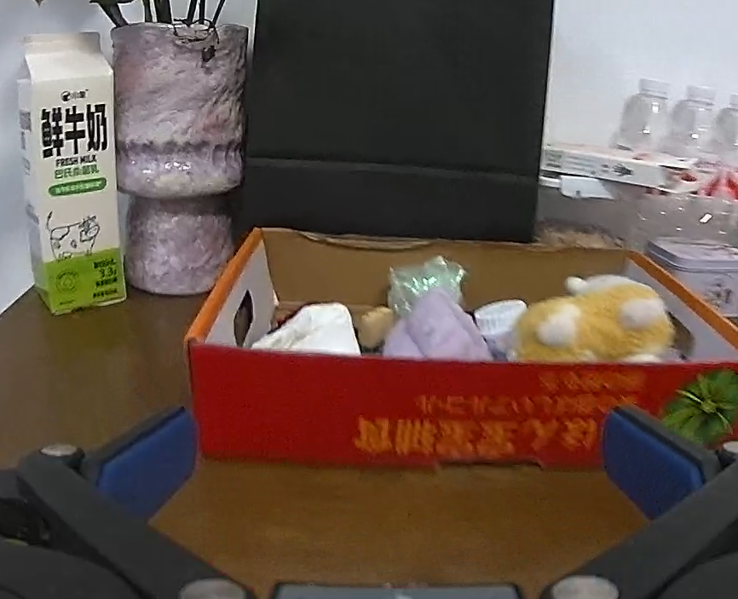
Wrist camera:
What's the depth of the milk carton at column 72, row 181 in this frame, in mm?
477 millimetres.

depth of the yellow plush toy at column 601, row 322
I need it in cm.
35.8 centimetres.

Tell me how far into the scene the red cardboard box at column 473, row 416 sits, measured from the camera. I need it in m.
0.327 metres.

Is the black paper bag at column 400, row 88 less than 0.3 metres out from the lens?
No.

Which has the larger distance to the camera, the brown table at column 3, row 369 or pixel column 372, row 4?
Pixel column 372, row 4.

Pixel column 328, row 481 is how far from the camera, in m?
0.328 metres.

